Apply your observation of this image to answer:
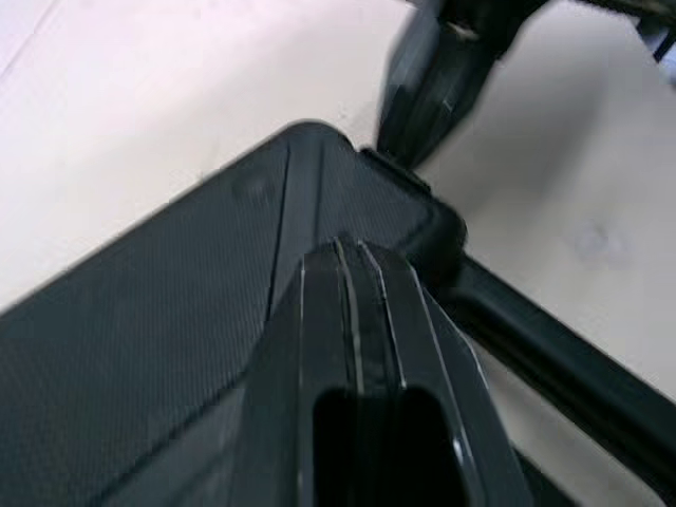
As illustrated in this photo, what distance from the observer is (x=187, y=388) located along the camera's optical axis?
0.315 ft

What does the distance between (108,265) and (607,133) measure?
0.205m

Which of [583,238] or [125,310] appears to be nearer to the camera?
[125,310]

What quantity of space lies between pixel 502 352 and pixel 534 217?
7.0cm

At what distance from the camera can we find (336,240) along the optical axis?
0.084 meters

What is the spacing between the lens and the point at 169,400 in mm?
95

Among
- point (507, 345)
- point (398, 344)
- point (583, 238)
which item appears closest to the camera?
point (398, 344)

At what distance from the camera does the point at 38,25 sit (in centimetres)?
30.3

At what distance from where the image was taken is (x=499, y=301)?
111mm

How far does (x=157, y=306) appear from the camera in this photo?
11.0cm

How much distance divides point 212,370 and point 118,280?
44mm

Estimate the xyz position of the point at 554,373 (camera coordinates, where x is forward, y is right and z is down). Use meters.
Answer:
(0.101, 0.054, 0.030)

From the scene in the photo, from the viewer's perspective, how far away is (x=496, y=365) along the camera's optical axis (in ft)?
0.390

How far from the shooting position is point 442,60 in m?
0.129

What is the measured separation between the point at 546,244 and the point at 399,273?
10.5cm

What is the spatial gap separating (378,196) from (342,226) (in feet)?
0.050

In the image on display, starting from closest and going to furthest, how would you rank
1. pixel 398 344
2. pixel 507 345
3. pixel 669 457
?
1. pixel 398 344
2. pixel 669 457
3. pixel 507 345

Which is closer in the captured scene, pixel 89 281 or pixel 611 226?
pixel 89 281

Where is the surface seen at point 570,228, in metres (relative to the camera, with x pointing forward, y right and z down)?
(0.155, 0.089, -0.009)

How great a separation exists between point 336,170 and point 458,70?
52 millimetres

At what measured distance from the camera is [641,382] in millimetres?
95

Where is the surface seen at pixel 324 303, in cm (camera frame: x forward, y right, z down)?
(6.4, -0.2, 0.8)

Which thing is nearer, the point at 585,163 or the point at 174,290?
the point at 174,290
